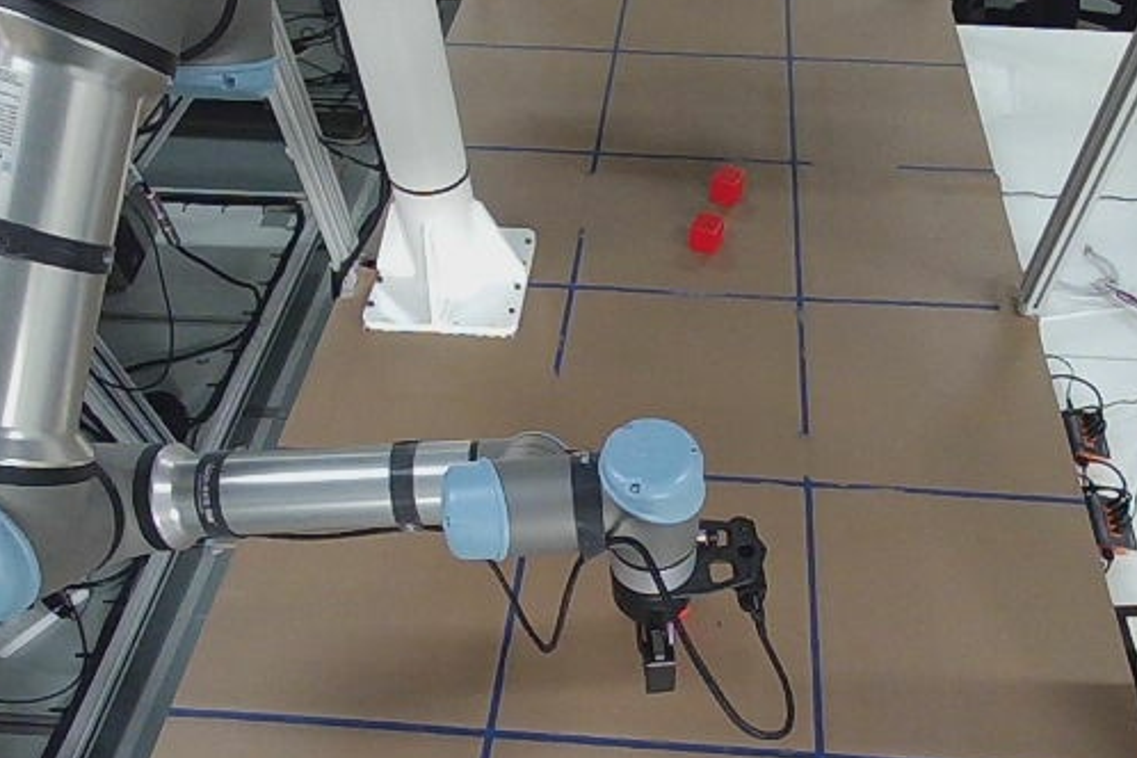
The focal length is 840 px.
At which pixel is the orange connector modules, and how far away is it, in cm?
(1108, 507), 129.3 cm
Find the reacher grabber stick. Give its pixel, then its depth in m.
(1113, 284), 1.648 m
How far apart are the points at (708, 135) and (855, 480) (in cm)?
91.8
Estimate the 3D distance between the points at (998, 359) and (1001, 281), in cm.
18.9
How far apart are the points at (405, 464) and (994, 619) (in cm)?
79.1
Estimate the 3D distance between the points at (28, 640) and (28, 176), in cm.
174.4
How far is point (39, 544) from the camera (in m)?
0.587
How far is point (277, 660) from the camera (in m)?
1.083
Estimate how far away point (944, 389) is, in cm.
135.1
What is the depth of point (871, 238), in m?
1.565
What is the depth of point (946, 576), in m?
1.152
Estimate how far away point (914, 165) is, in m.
1.701
